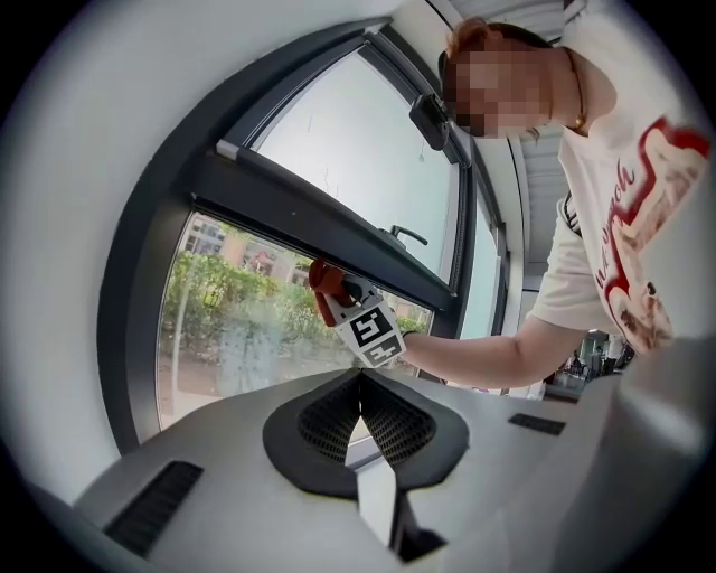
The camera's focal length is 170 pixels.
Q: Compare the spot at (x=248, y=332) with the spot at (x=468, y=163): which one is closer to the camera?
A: The spot at (x=248, y=332).
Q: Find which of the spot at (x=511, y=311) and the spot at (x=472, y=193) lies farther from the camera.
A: The spot at (x=511, y=311).
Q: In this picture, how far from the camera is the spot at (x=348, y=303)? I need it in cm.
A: 33.2 centimeters.
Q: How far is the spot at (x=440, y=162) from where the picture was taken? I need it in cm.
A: 73.6 centimeters.
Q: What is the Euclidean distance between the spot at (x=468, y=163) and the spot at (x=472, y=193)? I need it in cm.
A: 22.6 centimeters.
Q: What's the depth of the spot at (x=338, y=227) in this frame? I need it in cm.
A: 30.9 centimeters.
